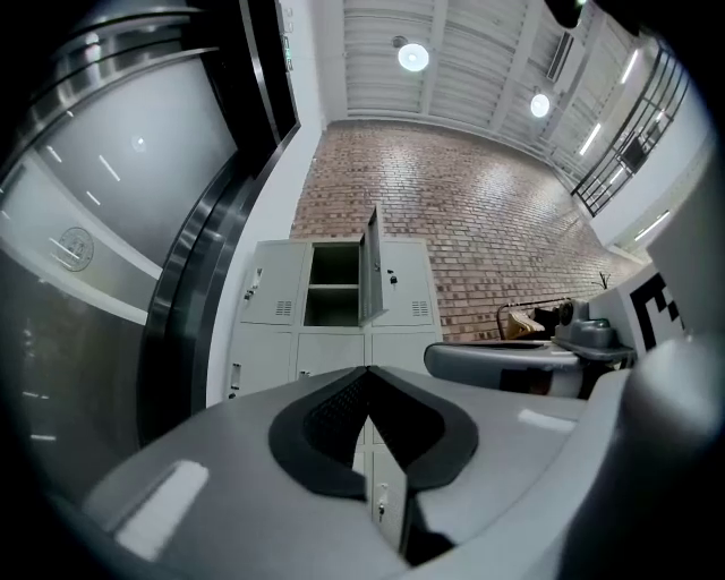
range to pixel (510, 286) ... 4.0ft
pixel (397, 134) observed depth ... 7.5ft
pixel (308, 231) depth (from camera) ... 4.6ft
